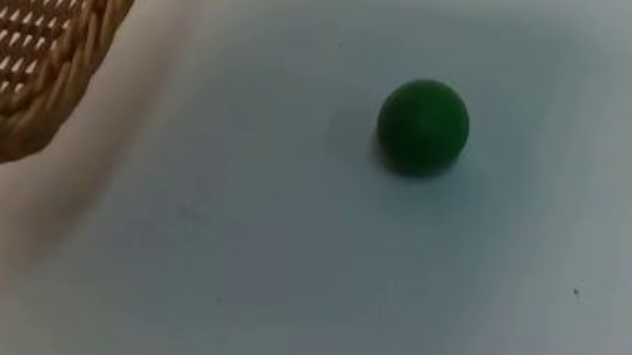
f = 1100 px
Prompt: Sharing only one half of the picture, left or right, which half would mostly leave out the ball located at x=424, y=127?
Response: left

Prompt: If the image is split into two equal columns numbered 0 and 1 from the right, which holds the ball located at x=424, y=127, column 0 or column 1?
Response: column 0

